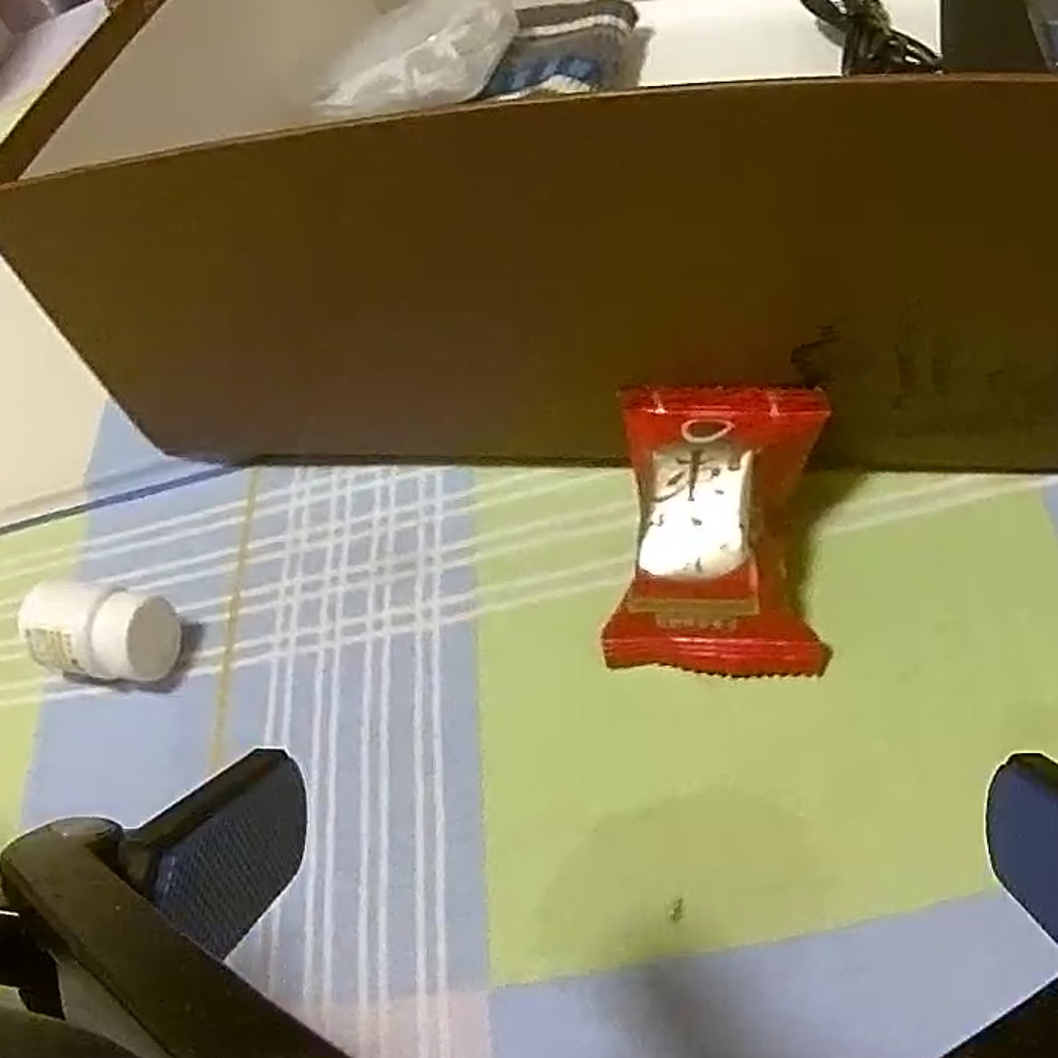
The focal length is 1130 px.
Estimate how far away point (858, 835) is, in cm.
23.0
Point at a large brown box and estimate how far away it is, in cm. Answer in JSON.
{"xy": [1011, 270], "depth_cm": 21.8}
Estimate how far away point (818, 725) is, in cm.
24.8
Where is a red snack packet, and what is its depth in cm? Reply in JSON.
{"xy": [719, 462], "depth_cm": 25.7}
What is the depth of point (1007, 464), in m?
0.272
